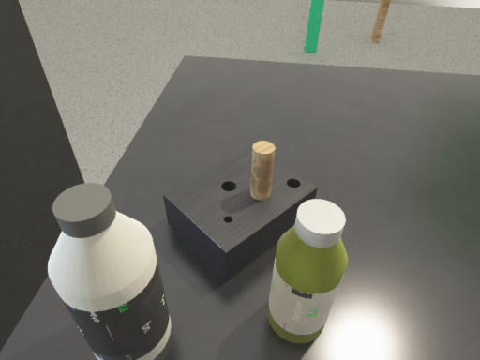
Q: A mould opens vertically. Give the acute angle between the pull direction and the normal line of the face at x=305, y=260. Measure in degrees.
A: 65
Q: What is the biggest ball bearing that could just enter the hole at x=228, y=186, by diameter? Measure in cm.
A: 1.6
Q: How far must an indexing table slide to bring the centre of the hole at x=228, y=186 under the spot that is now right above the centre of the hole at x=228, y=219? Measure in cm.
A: 4.6
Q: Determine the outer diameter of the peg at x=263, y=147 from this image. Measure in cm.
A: 2.0
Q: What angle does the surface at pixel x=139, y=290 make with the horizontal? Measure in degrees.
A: 90
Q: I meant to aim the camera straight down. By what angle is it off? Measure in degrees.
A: 49
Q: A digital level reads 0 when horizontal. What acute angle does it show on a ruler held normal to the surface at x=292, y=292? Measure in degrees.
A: 0
